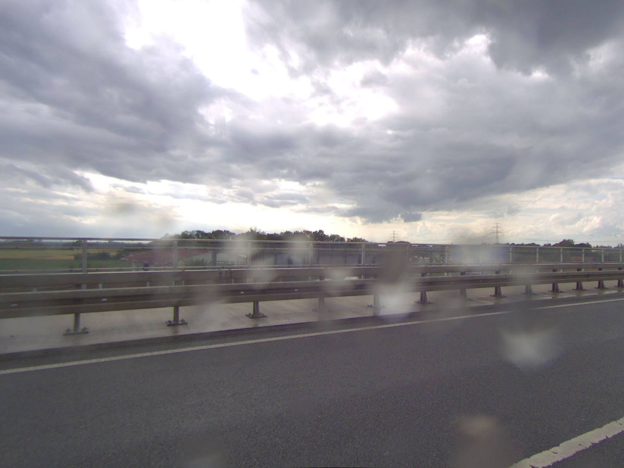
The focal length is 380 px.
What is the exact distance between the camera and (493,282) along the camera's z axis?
956 cm

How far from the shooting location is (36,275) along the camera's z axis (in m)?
5.52

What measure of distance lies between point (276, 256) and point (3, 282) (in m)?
43.7

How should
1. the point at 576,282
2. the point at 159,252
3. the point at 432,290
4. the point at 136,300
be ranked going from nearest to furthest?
the point at 136,300 → the point at 159,252 → the point at 432,290 → the point at 576,282

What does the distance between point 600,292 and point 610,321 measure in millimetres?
4762

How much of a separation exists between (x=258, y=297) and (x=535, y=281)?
10331mm

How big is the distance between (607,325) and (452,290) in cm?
398

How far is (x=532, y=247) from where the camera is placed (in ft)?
51.6

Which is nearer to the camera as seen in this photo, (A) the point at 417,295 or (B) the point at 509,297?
(A) the point at 417,295

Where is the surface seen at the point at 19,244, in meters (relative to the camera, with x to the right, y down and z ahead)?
(-5.82, 0.21, 8.10)

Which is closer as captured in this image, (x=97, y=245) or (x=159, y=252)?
(x=97, y=245)

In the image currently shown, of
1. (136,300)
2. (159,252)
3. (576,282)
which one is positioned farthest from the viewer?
(576,282)

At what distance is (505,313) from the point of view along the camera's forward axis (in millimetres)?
7541

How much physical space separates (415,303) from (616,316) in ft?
13.4

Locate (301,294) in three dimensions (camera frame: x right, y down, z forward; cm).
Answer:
(-18, 106, 702)

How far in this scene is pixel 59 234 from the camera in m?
8.39

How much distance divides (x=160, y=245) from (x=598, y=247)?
66.2ft

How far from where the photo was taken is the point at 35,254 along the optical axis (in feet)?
26.7

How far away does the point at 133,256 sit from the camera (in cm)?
901

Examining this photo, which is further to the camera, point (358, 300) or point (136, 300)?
point (358, 300)

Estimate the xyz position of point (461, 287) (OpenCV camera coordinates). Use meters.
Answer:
(3.74, 1.29, 9.36)

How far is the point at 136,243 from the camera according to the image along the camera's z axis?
904cm

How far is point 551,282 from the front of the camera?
11153 millimetres
